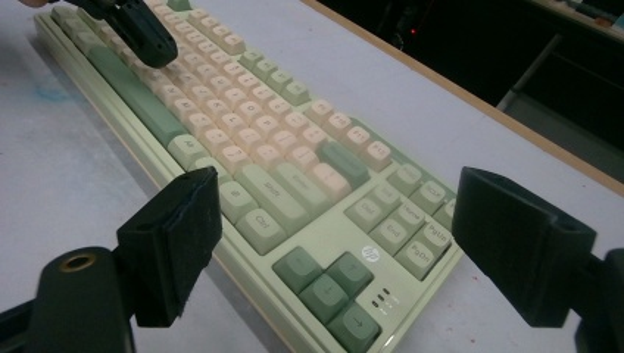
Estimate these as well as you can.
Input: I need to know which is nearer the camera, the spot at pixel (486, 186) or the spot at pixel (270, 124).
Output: spot at pixel (486, 186)
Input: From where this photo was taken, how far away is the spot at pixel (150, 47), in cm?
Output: 21.4
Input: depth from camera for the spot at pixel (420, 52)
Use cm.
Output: 185.9
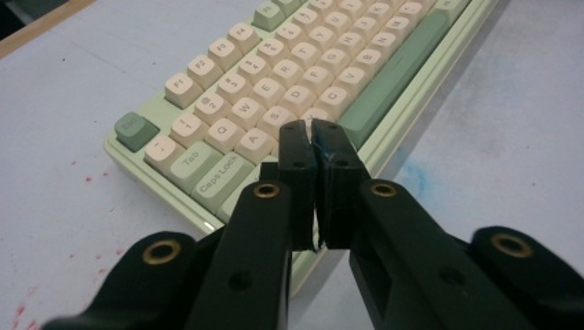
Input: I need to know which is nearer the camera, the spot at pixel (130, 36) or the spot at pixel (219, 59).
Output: spot at pixel (219, 59)
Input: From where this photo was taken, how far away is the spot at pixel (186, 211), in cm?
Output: 14.9
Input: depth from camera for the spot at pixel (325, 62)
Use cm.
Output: 18.4
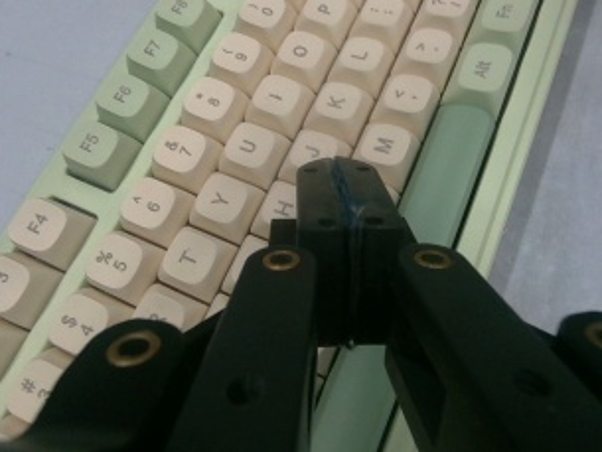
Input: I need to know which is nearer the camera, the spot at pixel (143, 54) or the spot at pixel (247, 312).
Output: spot at pixel (247, 312)
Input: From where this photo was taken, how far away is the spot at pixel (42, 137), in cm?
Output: 18.9
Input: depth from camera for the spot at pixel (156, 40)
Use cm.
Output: 14.2
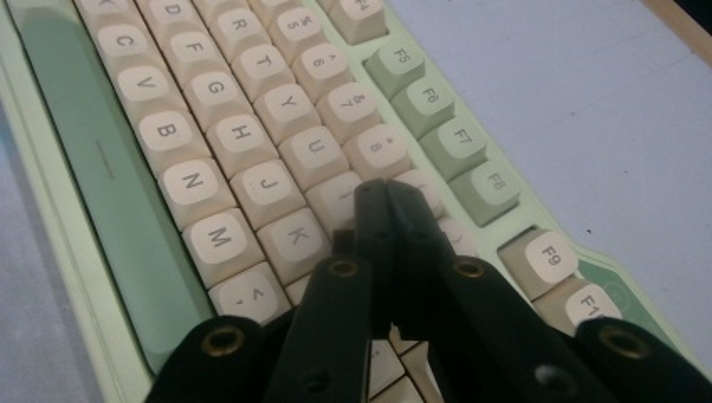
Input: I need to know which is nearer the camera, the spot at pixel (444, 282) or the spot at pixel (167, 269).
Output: spot at pixel (444, 282)
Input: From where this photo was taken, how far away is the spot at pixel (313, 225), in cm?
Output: 10.7
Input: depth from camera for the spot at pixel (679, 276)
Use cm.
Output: 17.2
